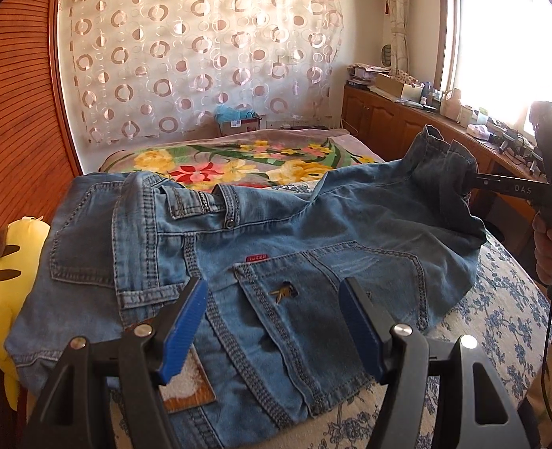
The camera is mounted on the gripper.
1. Depth to the spot at x=423, y=272, please. In inches, please.
8.5
2. Estimate depth: the spot at x=116, y=226. In inches, please.
6.4
3. How much larger is the depth of the spot at x=140, y=239 than that of the spot at x=124, y=340 in inches?
4.4
4. nearer the camera? the spot at x=243, y=390 or the spot at x=322, y=148
spot at x=243, y=390
